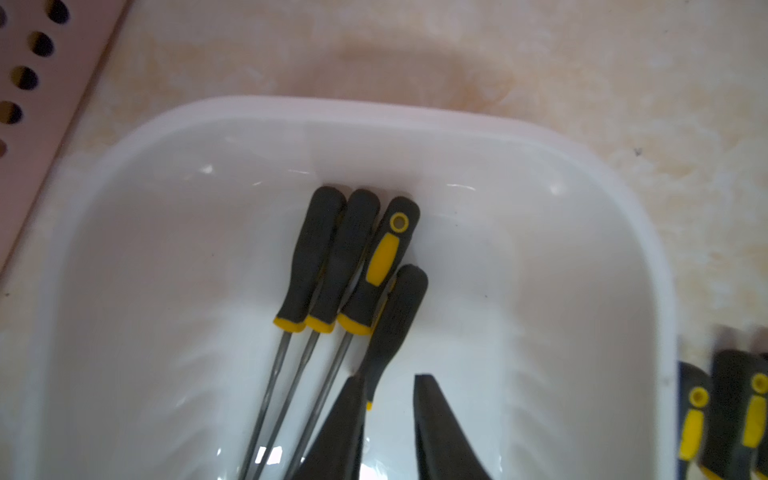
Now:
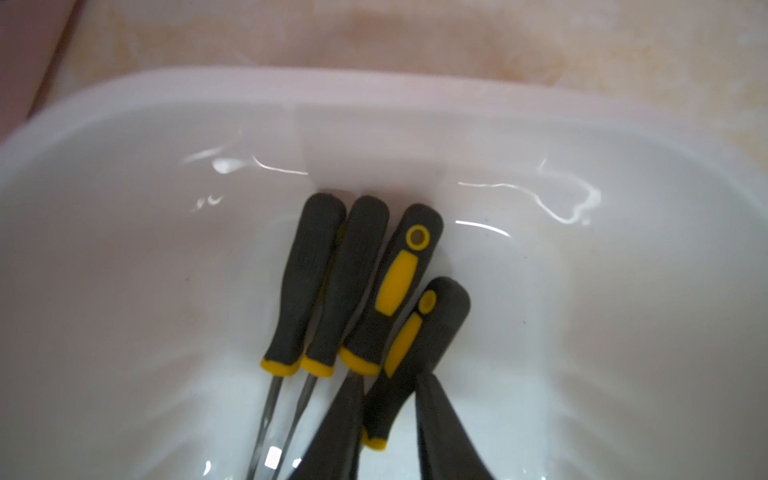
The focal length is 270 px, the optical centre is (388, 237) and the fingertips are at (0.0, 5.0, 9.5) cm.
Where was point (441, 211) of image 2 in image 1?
[418, 201]
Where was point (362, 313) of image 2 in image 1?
[356, 284]
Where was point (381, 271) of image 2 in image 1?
[370, 249]
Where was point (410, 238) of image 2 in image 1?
[393, 223]
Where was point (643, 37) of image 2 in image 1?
[575, 60]
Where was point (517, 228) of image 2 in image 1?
[479, 217]
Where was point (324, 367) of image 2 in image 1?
[325, 325]
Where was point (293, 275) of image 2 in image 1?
[301, 251]
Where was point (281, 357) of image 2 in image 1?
[290, 315]
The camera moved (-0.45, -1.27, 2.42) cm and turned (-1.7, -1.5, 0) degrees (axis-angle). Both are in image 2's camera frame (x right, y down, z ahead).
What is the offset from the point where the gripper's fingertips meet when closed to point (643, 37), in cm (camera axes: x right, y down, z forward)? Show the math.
In image 1: (575, 60)
Lens distortion: small
Corrected for the turn = (575, 60) rotated by (1.7, 1.5, 0) degrees = (590, 45)
Parallax in x = 590 - 643 = -53 px
Pixels from centre = 590 - 388 = 202 px
Depth = (focal length * move right - pixels from centre * move ahead) / parallax = (270 * (-0.45) - 202 * 2.42) / (-53) = (-121.5 - 488.84) / (-53) = -610.34 / (-53) = 11.5 cm
Right of the camera ~ 10.9 cm
Down from the camera ~ -8.0 cm
Offset = (right, down, depth) - fingertips = (10.9, -8.0, 11.5) - (0.0, 5.0, 9.5) = (10.9, -13.0, 2.0) cm
Between the fingers? no
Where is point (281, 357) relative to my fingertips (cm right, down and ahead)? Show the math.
In image 1: (290, 315)
Lens distortion: small
Corrected for the turn = (290, 315) rotated by (1.7, 1.5, 0) degrees = (299, 306)
Parallax in y = 306 - 357 = -51 px
Pixels from centre = 306 - 237 = 69 px
Depth = (focal length * move down - pixels from centre * move ahead) / parallax = (270 * (-1.27) - 69 * 2.42) / (-51) = (-342.9 - 166.98) / (-51) = -509.88 / (-51) = 10.0 cm
Right of the camera ~ -4.0 cm
Down from the camera ~ 4.2 cm
Offset = (right, down, depth) - fingertips = (-4.0, 4.2, 10.0) - (0.0, 5.0, 9.5) = (-4.0, -0.8, 0.5) cm
Between the fingers? maybe
